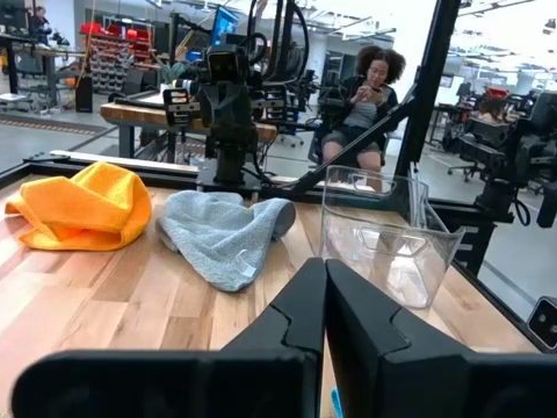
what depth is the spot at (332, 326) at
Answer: The spot at (332, 326) sits about 87 millimetres away.
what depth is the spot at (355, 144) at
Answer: The spot at (355, 144) sits about 730 millimetres away.
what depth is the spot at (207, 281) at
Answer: The spot at (207, 281) sits about 449 millimetres away.
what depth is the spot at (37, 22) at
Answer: The spot at (37, 22) sits about 4488 millimetres away.
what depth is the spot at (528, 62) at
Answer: The spot at (528, 62) sits about 4184 millimetres away.
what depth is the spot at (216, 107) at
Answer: The spot at (216, 107) sits about 651 millimetres away.
